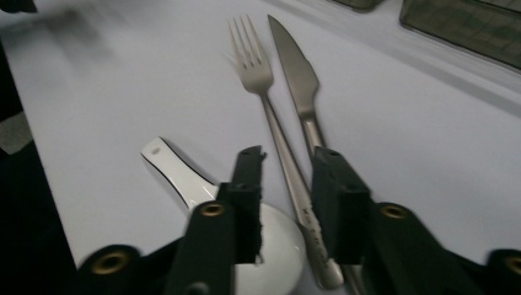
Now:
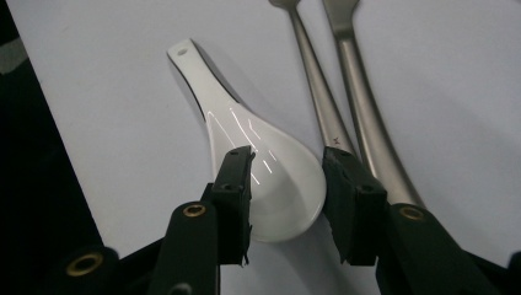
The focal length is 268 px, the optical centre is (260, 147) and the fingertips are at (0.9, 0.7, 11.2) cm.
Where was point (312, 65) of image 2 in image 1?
[282, 144]
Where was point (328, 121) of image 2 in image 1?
[298, 192]
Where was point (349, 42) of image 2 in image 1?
[312, 122]
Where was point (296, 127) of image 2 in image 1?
[272, 198]
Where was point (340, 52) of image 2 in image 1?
[305, 131]
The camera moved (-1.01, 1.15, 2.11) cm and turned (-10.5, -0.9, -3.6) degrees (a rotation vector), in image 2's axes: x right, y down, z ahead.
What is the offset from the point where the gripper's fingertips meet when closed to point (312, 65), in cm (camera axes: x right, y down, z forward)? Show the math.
Match in image 1: (282, 144)
Lens distortion: small
Corrected for the turn = (282, 144) rotated by (10.5, 0.9, 3.6) degrees = (288, 96)
Parallax in y = 96 − 65 = 31 px
Pixels from centre = 96 − 147 = -51 px
Depth = (focal length × move down − pixels from centre × move ahead) / parallax = (268 × 1.15 − (-51) × 2.11) / 31 = (308.2 − (-107.61)) / 31 = 415.81 / 31 = 13.4 cm
Right of the camera = (x − centre x) × depth / focal length = (312 − 260) × 13.4 / 268 = 2.6 cm
Down from the camera = (y − centre y) × depth / focal length = (65 − 147) × 13.4 / 268 = -4.1 cm
Offset = (right, down, depth) − fingertips = (2.6, -4.1, 13.4) − (0.9, 0.7, 11.2) = (1.7, -4.8, 2.2) cm
Would the fingertips close on that exact spot? no
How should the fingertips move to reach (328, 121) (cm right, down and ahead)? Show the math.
Match in image 1: (298, 192)
Lens distortion: small
Corrected for the turn = (298, 192) rotated by (10.5, 0.9, 3.6) degrees = (300, 145)
Parallax in x = 300 − 328 = -28 px
Pixels from centre = 300 − 260 = 40 px
Depth = (focal length × move right − pixels from centre × move ahead) / parallax = (268 × (-1.01) − 40 × 2.11) / (-28) = (-270.68 − 84.4) / (-28) = -355.08 / (-28) = 12.7 cm
Right of the camera = (x − centre x) × depth / focal length = (328 − 260) × 12.7 / 268 = 3.2 cm
Down from the camera = (y − centre y) × depth / focal length = (121 − 147) × 12.7 / 268 = -1.2 cm
Offset = (right, down, depth) − fingertips = (3.2, -1.2, 12.7) − (0.9, 0.7, 11.2) = (2.3, -1.9, 1.5) cm
Would the fingertips close on that exact spot? no
